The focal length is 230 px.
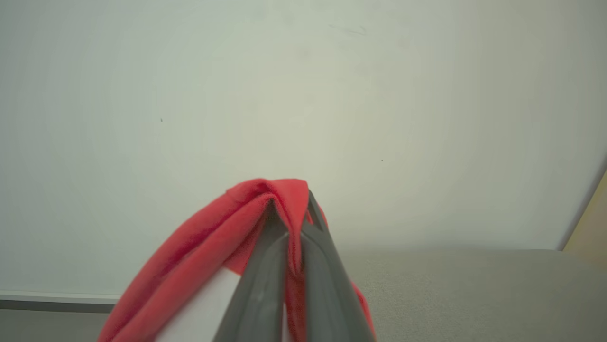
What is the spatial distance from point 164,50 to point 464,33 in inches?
25.75

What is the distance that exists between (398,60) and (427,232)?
0.478m

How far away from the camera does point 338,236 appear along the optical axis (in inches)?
26.16

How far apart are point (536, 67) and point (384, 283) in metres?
0.649

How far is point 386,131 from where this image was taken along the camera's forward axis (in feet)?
1.870

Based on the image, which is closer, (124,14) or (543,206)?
(124,14)

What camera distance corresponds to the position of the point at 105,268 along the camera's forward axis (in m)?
0.630

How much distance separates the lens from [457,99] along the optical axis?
1.817ft

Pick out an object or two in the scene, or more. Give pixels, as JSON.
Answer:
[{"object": "red cloth", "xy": [228, 228]}]

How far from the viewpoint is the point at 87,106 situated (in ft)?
1.601

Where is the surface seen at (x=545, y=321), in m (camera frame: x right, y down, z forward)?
(0.429, 0.234, 0.375)

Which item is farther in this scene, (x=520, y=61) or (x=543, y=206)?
(x=543, y=206)

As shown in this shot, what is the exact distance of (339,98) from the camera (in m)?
0.535

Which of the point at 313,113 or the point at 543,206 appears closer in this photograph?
the point at 313,113

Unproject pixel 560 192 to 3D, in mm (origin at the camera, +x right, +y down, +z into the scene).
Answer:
(812, 11, 682)

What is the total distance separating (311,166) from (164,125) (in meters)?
0.356

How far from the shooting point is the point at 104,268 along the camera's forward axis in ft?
2.064

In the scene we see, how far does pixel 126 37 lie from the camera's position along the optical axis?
45.3 centimetres
